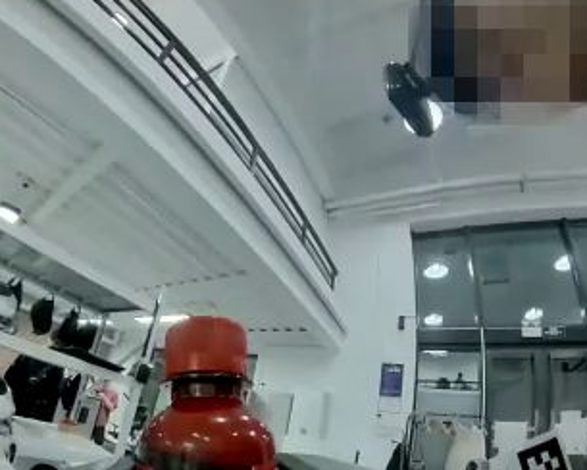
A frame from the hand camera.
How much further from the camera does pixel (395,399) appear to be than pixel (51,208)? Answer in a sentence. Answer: My estimate is 4.8 feet.
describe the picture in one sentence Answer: A low-angle view of a white industrial-style room with a railed upper level, tall glass doors at right and a red bottle in the foreground.
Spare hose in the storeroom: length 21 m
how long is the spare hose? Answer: 21 m
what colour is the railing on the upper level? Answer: Dark grey or black
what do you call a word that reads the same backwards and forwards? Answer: A palindrome
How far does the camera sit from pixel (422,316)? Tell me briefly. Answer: Around 13.9 feet.
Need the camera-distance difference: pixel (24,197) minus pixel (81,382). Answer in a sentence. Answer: Pixel (24,197) is farther by 2.6 feet.
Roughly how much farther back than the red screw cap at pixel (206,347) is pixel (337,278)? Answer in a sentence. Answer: Pixel (337,278) is farther by 15.7 feet.
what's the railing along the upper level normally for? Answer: Stopping people falling off the edge
